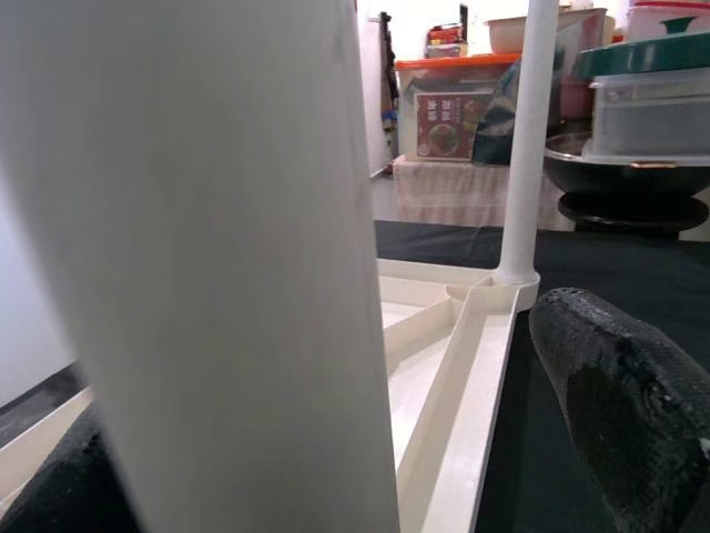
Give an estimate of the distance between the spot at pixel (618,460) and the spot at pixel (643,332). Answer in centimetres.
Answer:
Around 2.0 cm, point to point.
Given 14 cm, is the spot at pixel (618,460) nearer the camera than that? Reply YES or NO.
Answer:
YES
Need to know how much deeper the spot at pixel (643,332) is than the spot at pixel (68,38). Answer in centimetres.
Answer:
I'd say 2.8 cm.
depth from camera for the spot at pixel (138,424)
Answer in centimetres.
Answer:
6.1 cm from the camera.
